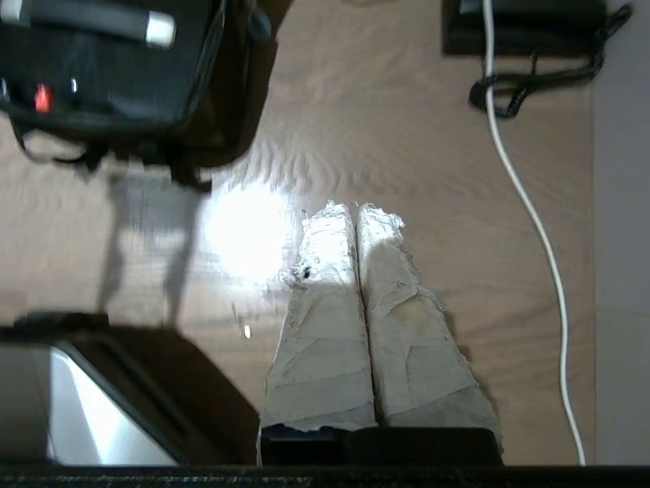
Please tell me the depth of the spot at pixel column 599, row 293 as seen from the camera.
Depth: 60.4 cm.
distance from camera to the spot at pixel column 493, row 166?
It's about 62.7 cm away.
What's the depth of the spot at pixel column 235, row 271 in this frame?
The spot at pixel column 235, row 271 sits about 61.5 cm away.
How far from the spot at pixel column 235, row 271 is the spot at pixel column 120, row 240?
My estimate is 17.2 cm.
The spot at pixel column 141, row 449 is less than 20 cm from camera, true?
No
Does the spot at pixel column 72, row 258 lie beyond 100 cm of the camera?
No
